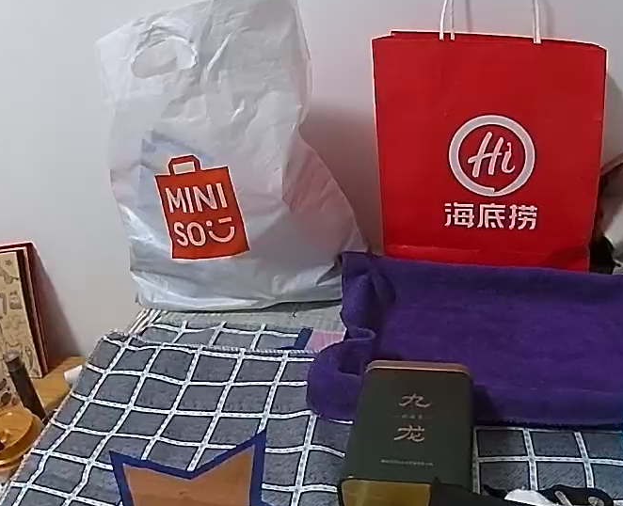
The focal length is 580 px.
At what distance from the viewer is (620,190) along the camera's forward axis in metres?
0.586

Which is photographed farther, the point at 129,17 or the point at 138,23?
the point at 129,17

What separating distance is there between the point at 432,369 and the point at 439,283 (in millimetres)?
211

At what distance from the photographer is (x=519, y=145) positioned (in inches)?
21.35

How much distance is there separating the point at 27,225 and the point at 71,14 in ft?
1.094

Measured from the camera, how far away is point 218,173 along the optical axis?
1.717 ft

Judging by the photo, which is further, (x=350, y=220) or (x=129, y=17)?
(x=129, y=17)

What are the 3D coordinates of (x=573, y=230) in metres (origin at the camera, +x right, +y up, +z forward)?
(0.272, 0.031, 0.566)

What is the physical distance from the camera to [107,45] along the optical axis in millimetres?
538

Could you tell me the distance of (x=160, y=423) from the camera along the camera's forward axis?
18.44 inches

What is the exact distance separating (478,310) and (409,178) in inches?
6.05

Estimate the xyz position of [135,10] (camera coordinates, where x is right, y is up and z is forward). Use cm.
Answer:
(-22.8, 31.9, 67.8)

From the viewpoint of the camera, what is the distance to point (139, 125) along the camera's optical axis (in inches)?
20.90

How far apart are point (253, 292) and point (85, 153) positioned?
369 millimetres

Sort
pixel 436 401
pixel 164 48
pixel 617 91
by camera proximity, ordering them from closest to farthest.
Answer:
pixel 436 401 → pixel 164 48 → pixel 617 91

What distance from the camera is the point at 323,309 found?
61.0 cm

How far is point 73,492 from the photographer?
393 millimetres

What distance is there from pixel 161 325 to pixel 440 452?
1.192 feet

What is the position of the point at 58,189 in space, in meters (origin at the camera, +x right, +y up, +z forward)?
(-0.375, 0.108, 0.805)

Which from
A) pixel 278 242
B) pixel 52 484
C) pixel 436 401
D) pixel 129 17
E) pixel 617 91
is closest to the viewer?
pixel 436 401

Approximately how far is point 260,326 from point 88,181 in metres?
0.387

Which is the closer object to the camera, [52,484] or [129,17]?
[52,484]

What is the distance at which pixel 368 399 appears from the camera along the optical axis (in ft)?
1.251
